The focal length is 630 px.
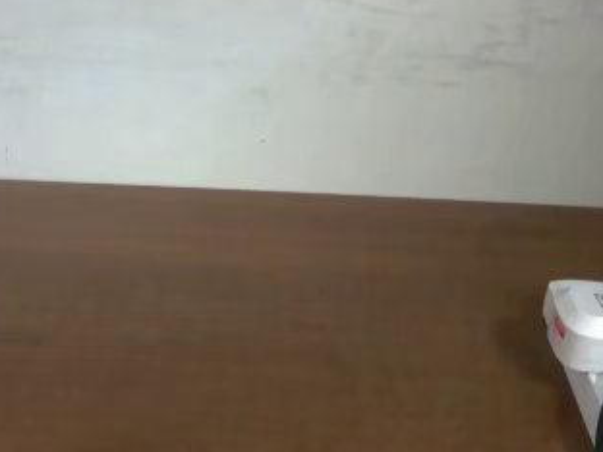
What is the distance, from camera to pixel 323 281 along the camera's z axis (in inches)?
18.95

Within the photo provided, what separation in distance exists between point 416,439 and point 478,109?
1.167 feet

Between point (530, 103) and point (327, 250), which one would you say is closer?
point (327, 250)

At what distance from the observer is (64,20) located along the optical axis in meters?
0.58

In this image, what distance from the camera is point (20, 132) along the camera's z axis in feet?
2.09

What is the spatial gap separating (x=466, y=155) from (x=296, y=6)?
21.2 centimetres

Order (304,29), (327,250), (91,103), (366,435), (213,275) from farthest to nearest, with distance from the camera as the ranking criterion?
(91,103), (304,29), (327,250), (213,275), (366,435)

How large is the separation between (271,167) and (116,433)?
1.152 ft

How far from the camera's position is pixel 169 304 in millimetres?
449

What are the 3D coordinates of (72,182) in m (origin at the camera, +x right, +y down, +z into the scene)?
(-0.239, -0.045, 0.653)

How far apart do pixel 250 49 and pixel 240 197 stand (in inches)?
5.54

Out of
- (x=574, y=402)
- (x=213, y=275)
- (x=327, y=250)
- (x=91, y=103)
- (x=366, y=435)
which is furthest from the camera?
(x=91, y=103)

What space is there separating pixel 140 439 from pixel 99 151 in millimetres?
381

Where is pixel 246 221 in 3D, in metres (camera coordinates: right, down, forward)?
(-0.051, -0.004, 0.577)

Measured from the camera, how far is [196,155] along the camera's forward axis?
2.074 ft

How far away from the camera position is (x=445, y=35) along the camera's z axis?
0.56 metres

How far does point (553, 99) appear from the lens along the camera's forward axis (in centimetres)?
58.1

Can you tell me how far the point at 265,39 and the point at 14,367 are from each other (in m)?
0.35

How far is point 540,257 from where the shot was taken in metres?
0.52

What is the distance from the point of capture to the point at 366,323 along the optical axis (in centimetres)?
43.3

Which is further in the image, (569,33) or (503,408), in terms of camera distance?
(569,33)

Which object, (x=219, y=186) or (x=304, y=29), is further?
(x=219, y=186)

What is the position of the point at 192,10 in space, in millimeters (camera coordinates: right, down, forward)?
(-98, -193, 573)
